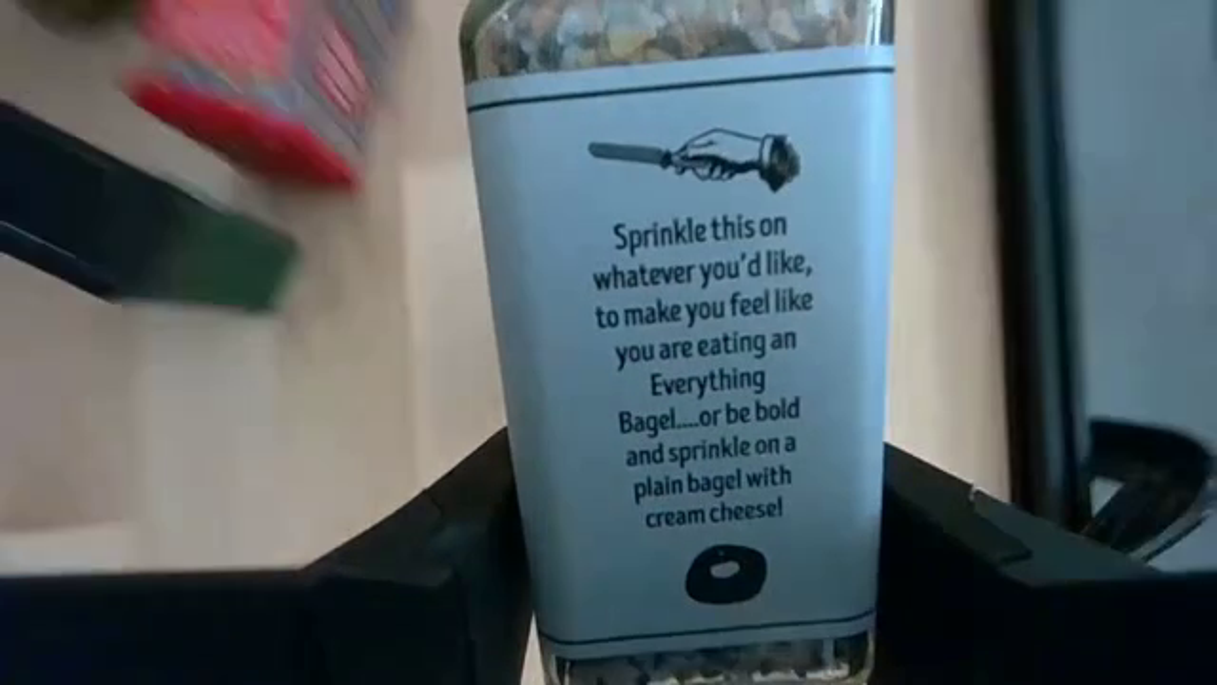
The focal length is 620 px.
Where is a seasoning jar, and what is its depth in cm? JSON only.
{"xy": [681, 130], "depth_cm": 5.8}
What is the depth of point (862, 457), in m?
0.067
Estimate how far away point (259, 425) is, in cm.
22.0
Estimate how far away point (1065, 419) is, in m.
0.252
